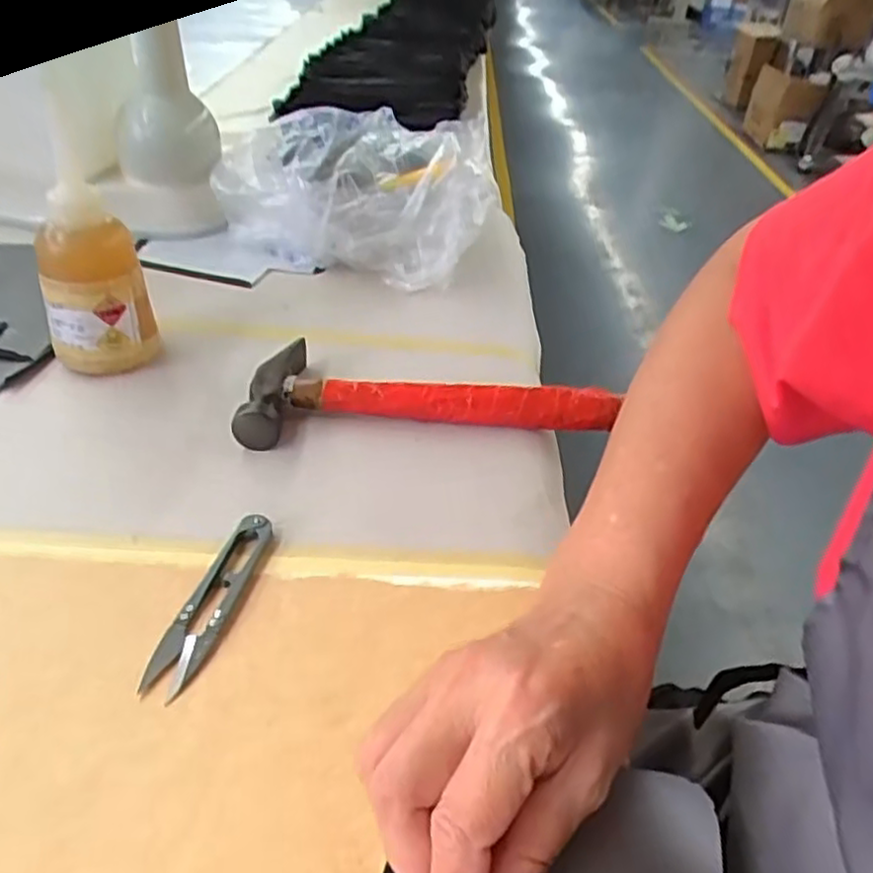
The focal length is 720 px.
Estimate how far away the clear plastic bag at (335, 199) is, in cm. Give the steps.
Endpoints: (211, 172), (487, 215)
Real size ≈ 25.0 cm
Size in the image = √((487 - 211)² + (215 - 172)²) = 279 px
Distance = focal length × real size / size in the image = 720 × 25.0 / 279 = 64.5 cm
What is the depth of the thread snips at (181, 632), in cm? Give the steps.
Endpoints: (263, 516), (140, 697)
Real size ≈ 10.4 cm
Size in the image = √((263 - 140)² + (697 - 516)²) = 219 px
Distance = focal length × real size / size in the image = 720 × 10.4 / 219 = 34.2 cm
